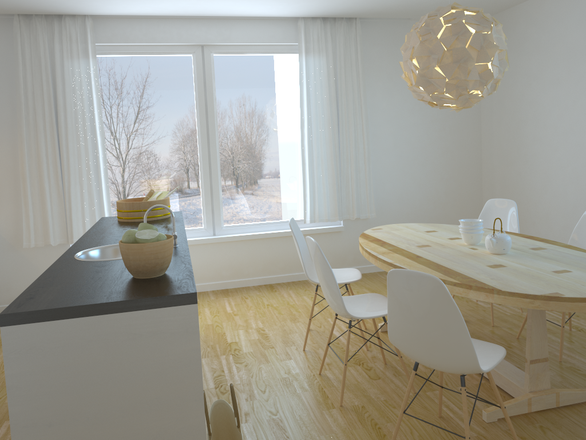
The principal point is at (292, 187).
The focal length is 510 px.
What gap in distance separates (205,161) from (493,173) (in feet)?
10.3

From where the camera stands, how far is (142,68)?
4.94m

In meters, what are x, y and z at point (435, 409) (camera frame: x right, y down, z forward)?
(0.75, 1.17, 2.67)

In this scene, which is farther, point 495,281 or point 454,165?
point 454,165

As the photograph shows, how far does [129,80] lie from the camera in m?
4.92

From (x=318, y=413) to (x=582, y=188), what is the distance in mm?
3151

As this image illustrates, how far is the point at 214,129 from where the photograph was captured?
511 cm

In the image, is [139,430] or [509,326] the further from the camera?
[509,326]

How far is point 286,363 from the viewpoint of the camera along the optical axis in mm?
3333

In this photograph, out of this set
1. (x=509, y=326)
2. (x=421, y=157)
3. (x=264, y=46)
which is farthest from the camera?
(x=421, y=157)

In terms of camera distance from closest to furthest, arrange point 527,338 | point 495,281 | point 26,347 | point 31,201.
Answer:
point 26,347
point 495,281
point 527,338
point 31,201

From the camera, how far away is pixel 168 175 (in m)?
5.07

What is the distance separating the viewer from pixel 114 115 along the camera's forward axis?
4.91m

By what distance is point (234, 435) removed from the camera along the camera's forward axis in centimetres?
219

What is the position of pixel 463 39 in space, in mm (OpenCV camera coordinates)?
(945, -822, 2801)

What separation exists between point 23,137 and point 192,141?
1.52 m

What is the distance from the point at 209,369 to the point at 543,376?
1.98m

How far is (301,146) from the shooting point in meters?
5.25

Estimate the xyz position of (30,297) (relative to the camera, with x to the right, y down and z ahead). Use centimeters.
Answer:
(-90, 37, 173)

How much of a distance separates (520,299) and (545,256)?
29.9 inches

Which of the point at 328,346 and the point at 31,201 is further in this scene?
the point at 31,201

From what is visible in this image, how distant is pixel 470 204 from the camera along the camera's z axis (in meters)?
5.78

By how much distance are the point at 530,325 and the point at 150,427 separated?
1.92m
